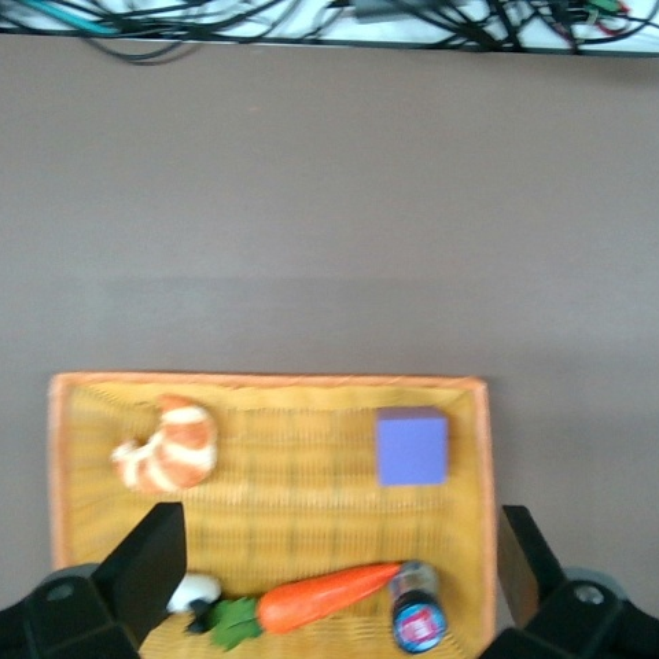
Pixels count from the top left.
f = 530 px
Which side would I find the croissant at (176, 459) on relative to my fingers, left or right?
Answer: Left.
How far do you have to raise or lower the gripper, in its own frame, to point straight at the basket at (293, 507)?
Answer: 14.6cm down.
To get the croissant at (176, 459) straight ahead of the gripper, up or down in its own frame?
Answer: Down.
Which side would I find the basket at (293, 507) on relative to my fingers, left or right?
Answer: Left.
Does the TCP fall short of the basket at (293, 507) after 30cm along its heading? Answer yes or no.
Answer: Yes.
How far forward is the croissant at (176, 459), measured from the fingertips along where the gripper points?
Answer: Approximately 32.2cm.
